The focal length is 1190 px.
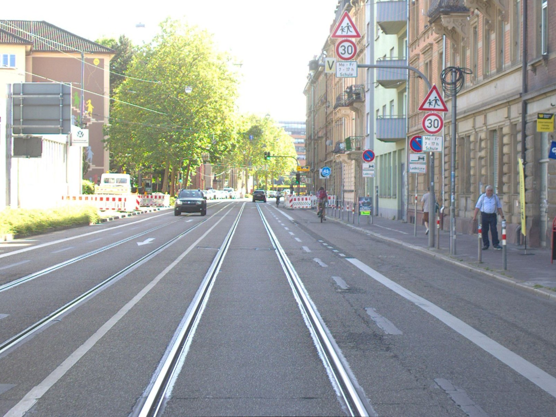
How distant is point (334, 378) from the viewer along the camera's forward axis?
32.3 feet

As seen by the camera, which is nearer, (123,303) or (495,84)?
(123,303)

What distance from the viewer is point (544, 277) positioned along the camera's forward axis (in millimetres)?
20968

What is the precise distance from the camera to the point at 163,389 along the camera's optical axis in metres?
9.16

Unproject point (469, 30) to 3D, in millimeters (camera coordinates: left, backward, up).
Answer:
(-6570, -40812, 6047)

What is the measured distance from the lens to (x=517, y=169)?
113 ft

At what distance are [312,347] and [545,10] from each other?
21.7 metres

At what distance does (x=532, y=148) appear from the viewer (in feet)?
107

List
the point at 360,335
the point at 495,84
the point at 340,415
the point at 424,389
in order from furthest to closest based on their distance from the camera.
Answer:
1. the point at 495,84
2. the point at 360,335
3. the point at 424,389
4. the point at 340,415

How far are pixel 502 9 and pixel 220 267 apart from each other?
55.3 ft

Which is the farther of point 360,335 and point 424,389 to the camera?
point 360,335

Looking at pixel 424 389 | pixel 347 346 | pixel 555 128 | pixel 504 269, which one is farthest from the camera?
pixel 555 128

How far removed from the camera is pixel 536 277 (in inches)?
829

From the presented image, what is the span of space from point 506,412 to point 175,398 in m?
2.39

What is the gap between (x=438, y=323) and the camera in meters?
14.0

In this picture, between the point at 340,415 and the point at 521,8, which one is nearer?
the point at 340,415

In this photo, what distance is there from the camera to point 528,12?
112ft

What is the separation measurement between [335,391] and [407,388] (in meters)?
0.56

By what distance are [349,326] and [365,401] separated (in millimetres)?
4843

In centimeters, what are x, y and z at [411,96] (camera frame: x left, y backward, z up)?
(-676, -6034, 565)

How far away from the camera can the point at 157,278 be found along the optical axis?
19.9m

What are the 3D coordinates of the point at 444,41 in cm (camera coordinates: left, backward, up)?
(-684, -4879, 682)

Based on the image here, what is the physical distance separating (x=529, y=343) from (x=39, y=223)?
29130mm
